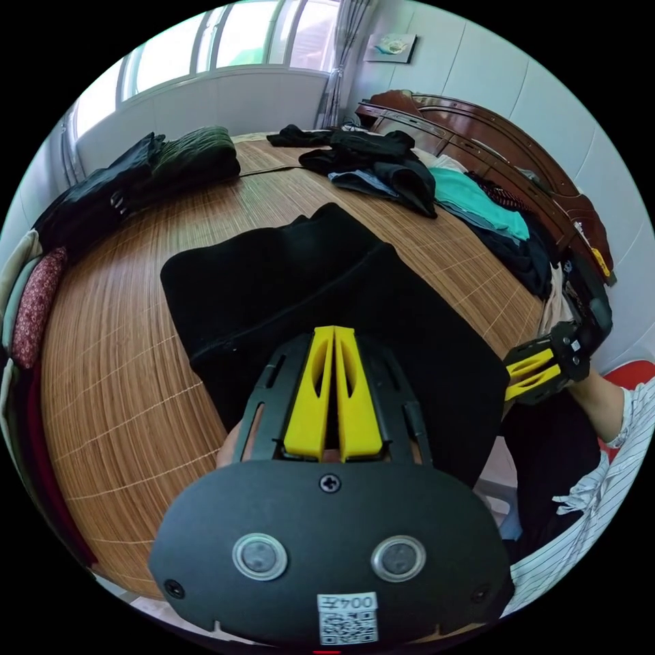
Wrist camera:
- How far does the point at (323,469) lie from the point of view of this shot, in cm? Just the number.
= 4.9
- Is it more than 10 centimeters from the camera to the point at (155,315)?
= Yes
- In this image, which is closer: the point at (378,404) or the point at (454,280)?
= point at (378,404)
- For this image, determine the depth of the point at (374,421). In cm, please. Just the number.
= 6.9
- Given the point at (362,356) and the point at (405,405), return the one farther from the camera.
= point at (362,356)
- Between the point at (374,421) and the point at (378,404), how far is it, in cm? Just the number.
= 0.8
